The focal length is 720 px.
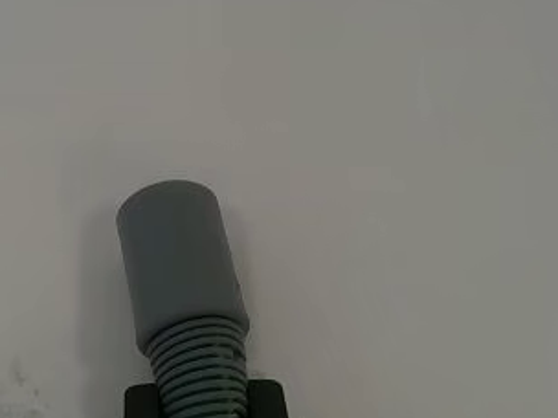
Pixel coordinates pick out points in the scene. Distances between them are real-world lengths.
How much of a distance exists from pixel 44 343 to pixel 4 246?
32 millimetres

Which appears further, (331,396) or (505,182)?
(505,182)

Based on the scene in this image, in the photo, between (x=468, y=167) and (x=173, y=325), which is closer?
(x=173, y=325)

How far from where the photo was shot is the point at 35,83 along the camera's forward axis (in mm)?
221

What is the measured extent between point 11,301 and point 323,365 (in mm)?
84

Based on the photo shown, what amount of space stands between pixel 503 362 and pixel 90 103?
139mm

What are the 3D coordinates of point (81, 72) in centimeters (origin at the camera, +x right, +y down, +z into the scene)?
(-6.2, -4.3, 22.5)

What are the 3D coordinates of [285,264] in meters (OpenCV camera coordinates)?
(0.001, 0.016, 0.200)

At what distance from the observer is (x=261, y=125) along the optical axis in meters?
0.22

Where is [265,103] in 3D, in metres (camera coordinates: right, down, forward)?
(-0.005, -0.032, 0.226)

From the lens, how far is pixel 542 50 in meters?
0.25

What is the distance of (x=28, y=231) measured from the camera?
0.20m

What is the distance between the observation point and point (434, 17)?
0.825ft

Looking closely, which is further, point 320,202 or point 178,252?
point 320,202

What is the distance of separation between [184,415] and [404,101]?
4.94 inches

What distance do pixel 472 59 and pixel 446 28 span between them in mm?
15

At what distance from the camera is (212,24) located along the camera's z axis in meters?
0.24

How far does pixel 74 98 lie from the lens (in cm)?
22.0

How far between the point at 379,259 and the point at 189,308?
2.51 inches

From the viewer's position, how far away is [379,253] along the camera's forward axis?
20.6 cm

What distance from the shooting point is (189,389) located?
0.15m
